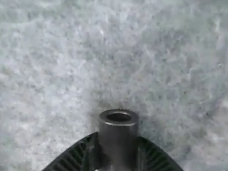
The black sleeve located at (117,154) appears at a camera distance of 0.108m.
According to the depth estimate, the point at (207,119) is 0.116m from the camera.
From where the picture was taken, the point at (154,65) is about 0.111m away.
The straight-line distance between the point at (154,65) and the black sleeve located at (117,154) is 0.043m.
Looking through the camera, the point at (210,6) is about 0.103m away.
